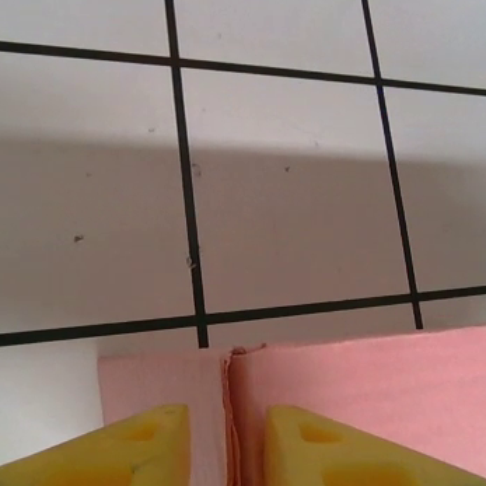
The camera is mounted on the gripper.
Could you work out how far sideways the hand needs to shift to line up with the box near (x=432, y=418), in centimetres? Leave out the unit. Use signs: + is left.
-4.0
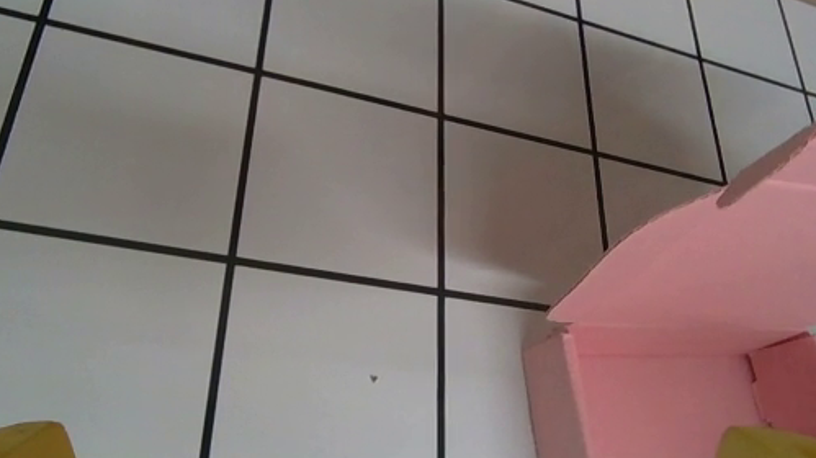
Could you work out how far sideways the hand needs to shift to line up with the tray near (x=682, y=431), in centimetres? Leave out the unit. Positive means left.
-15.0
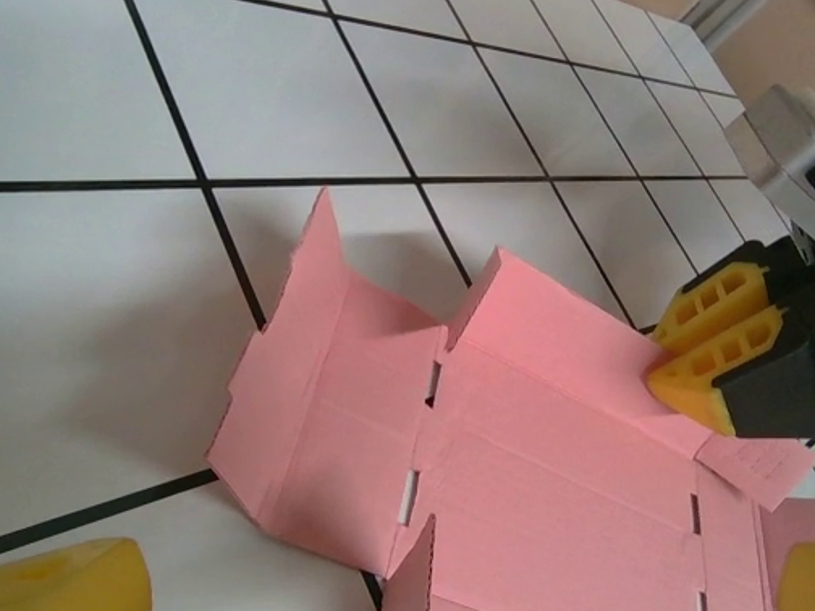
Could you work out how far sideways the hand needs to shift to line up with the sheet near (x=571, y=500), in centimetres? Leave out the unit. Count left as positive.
-4.4
